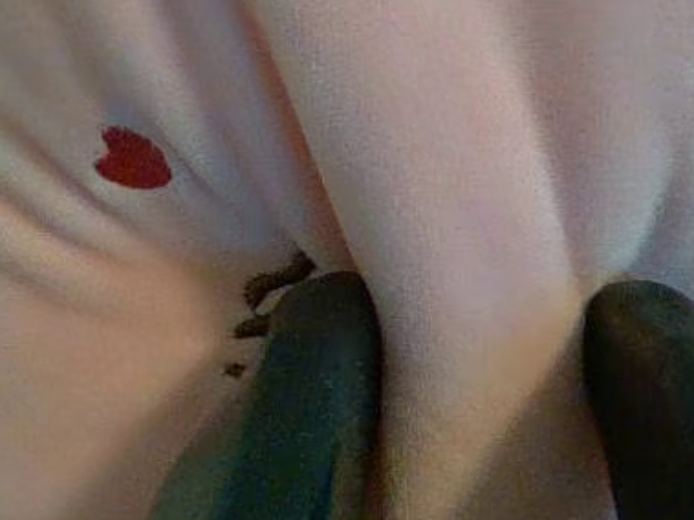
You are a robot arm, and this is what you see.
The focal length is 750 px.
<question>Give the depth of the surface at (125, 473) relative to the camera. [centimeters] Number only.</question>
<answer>11.0</answer>
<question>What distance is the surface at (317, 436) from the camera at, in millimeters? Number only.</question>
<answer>67</answer>
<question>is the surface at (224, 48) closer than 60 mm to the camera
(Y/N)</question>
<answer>N.</answer>
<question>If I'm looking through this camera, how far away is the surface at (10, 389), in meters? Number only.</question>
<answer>0.114</answer>
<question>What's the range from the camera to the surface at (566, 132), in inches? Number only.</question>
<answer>3.3</answer>
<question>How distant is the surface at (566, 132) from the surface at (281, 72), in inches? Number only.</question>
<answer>1.3</answer>
